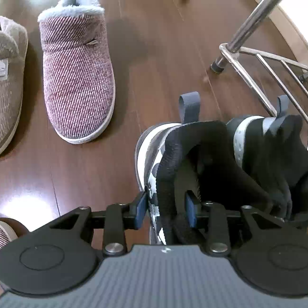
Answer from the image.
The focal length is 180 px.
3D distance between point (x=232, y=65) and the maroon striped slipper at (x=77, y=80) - 250 mm
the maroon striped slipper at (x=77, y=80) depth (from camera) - 195 mm
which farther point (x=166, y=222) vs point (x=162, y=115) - point (x=162, y=115)
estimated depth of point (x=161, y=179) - 116 mm
